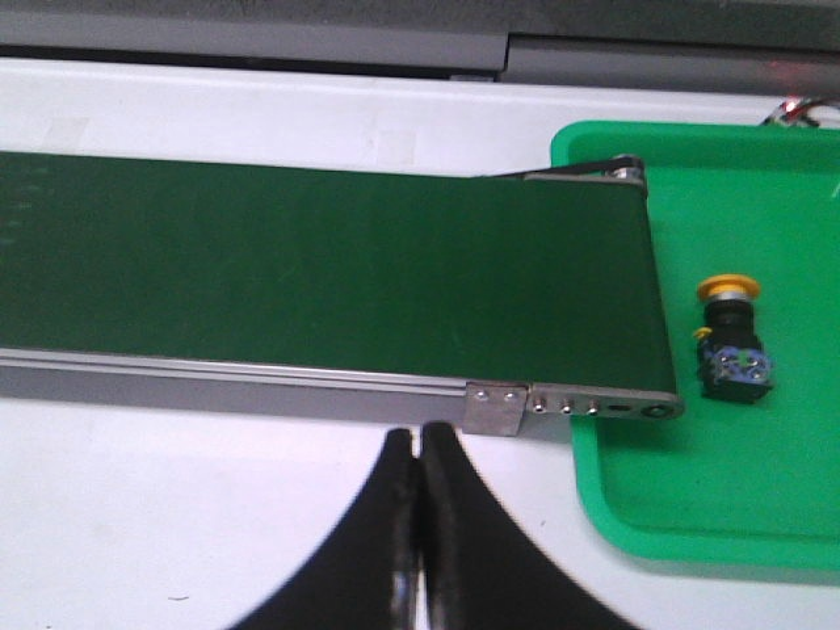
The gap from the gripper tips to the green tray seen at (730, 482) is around 32.5 cm.
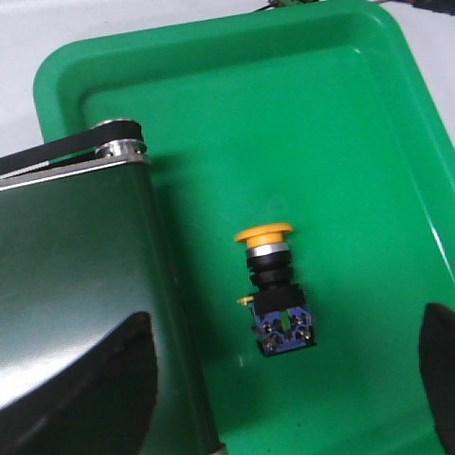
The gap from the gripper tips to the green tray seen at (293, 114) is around 25.9 cm.
